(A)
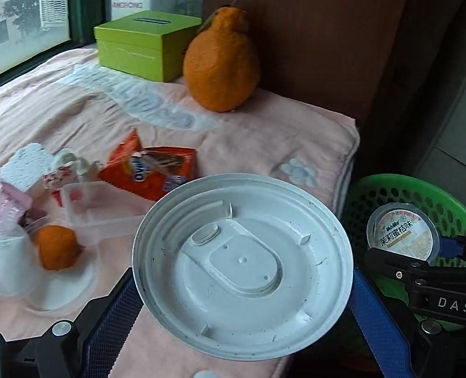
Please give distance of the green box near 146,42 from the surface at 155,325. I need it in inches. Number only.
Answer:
16.3
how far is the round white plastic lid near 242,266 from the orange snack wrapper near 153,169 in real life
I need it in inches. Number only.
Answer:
5.9
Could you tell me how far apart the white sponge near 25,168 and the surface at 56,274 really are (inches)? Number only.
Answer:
5.2
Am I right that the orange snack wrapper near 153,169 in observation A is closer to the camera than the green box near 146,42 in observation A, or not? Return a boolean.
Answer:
true
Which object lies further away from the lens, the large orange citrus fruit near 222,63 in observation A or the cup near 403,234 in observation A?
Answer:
large orange citrus fruit
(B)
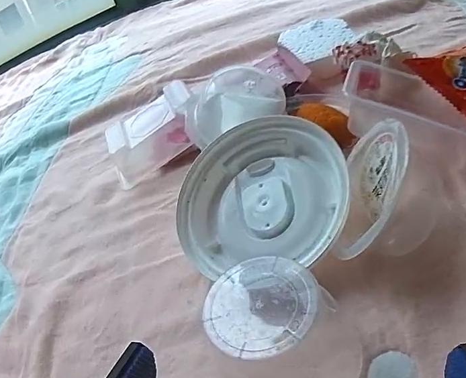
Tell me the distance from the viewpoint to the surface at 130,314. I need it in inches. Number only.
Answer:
8.5
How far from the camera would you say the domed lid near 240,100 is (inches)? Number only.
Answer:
10.2
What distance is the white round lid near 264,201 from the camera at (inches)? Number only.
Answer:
8.6
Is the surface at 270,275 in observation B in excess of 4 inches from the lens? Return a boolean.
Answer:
true
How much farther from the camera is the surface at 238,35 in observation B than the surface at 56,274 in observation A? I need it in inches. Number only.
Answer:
10.2
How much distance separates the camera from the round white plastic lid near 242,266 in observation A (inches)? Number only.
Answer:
4.7
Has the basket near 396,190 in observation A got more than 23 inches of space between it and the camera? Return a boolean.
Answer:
false
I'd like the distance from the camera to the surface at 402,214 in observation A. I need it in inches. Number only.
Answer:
8.4
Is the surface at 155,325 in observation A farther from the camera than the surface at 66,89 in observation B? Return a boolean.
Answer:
false
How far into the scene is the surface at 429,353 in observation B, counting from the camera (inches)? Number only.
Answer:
5.9
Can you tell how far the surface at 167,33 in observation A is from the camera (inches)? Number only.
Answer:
15.3
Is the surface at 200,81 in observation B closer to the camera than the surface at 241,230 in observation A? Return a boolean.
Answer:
false
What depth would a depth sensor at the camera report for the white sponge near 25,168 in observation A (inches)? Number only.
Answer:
9.7
